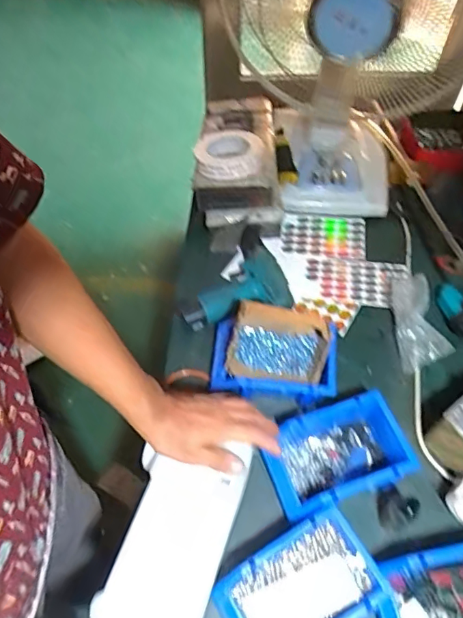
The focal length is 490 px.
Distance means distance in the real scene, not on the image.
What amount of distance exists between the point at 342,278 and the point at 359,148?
0.292m

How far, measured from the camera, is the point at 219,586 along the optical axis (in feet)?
1.938

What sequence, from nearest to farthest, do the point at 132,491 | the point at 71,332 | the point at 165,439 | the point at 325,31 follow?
1. the point at 71,332
2. the point at 165,439
3. the point at 325,31
4. the point at 132,491

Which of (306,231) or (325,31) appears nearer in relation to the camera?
(325,31)

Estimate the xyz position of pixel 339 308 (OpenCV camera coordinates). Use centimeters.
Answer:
(18.9, -0.1, 85.7)

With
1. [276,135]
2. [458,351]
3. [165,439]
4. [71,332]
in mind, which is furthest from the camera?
[276,135]

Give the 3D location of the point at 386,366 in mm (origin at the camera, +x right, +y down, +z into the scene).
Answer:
(256, 94, 804)

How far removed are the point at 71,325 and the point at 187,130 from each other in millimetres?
1507

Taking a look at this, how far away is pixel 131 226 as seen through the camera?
2.080 m

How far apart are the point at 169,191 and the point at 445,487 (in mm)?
1528

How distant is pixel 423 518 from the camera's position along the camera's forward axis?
670 mm

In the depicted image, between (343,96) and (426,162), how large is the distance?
301mm

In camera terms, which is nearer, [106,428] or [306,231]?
[306,231]

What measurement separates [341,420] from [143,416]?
12.72 inches

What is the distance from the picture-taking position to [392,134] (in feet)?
3.261

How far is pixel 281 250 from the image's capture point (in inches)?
36.71

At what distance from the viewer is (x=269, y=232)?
910mm

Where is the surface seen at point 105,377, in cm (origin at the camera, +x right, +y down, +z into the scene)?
(-13.3, 7.2, 51.4)

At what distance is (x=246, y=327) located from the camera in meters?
0.736

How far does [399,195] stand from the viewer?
972 mm

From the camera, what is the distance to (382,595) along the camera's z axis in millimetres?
560

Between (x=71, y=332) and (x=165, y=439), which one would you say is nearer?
(x=71, y=332)

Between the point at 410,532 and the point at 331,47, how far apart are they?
68.0cm
